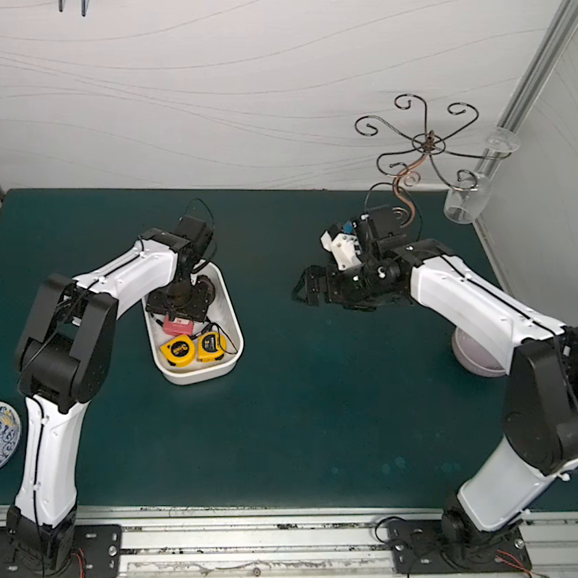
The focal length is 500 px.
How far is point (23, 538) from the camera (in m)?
0.646
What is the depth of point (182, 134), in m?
1.131
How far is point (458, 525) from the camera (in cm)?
66.3
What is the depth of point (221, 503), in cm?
79.5
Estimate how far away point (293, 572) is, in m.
0.741
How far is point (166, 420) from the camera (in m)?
0.898
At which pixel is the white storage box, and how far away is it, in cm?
(222, 314), 100.7 cm
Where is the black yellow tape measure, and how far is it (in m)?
(211, 345), 0.943 m
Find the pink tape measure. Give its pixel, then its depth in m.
(174, 325), 0.974 m
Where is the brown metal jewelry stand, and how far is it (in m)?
(403, 161), 0.827 m
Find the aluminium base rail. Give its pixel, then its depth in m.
(157, 541), 0.761 m
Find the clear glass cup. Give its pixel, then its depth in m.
(462, 204), 0.992 m
